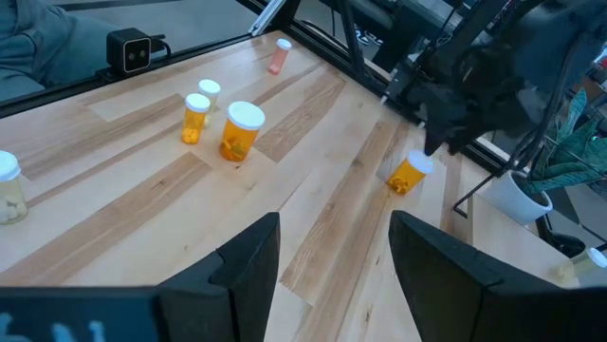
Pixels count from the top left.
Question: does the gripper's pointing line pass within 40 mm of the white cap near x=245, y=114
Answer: No.

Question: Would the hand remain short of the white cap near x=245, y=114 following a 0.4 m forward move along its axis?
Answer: No.

